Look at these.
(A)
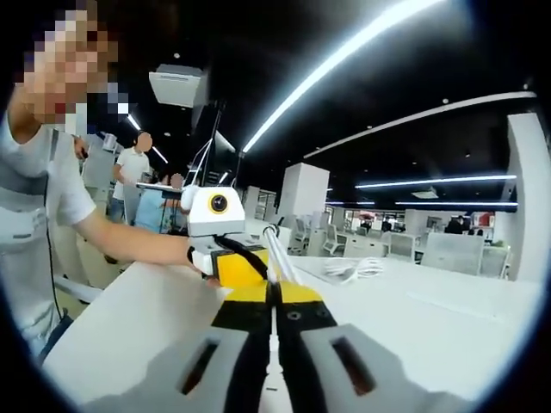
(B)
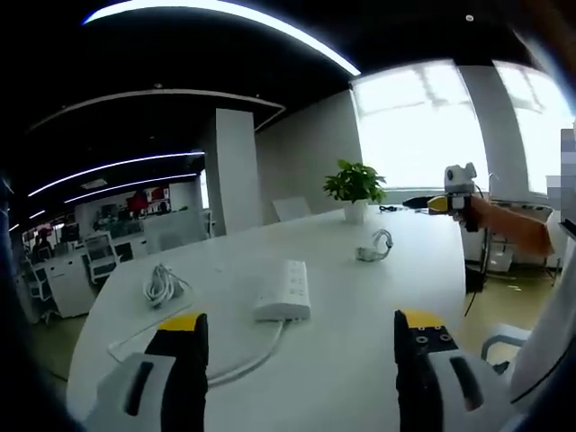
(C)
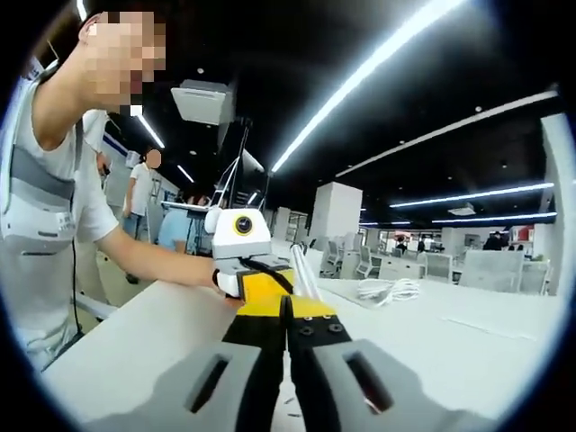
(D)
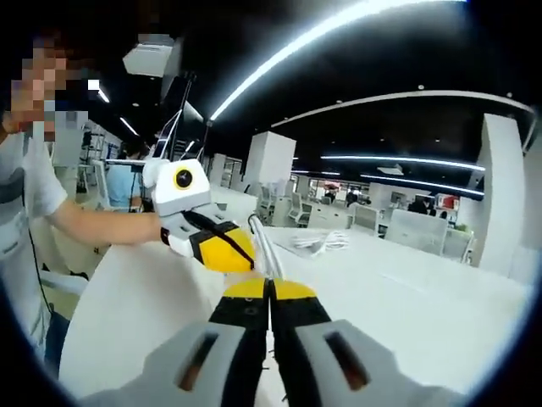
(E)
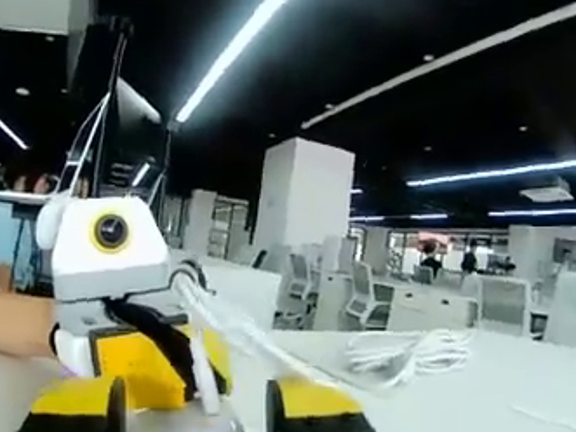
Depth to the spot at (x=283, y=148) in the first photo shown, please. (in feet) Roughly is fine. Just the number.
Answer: 15
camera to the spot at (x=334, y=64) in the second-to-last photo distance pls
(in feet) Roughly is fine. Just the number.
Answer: 6
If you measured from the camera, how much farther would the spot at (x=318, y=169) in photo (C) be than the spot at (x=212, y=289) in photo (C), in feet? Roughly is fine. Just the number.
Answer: 15
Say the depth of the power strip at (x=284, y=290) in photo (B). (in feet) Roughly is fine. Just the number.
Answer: 1
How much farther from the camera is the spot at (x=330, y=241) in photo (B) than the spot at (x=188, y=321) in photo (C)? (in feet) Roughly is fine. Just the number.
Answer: 2
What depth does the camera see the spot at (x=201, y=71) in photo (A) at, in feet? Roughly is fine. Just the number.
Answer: 6
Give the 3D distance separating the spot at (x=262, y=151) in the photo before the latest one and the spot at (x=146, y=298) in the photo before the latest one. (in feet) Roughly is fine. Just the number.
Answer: 17
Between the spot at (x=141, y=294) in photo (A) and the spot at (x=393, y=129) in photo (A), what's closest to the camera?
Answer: spot at (x=141, y=294) in photo (A)
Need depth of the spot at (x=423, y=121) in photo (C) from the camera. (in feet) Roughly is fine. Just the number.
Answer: 7
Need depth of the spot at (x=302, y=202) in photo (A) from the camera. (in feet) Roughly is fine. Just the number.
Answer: 16
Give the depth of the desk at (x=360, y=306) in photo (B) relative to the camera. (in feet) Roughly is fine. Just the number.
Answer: 1
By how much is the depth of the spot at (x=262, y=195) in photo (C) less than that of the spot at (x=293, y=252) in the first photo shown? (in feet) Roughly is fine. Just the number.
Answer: 9
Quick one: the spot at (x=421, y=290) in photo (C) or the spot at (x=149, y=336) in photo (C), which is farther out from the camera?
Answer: spot at (x=421, y=290) in photo (C)
